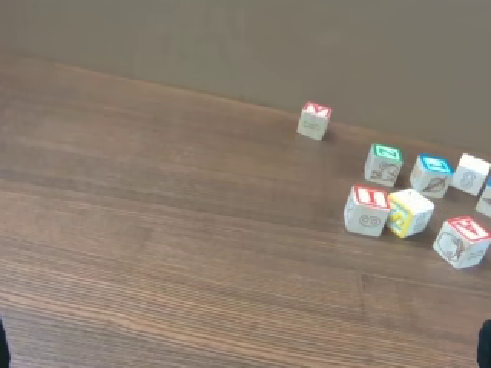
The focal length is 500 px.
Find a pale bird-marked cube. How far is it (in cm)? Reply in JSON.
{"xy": [464, 238], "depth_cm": 40.7}
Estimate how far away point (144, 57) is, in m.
0.620
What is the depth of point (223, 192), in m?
0.449
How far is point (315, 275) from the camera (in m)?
0.375
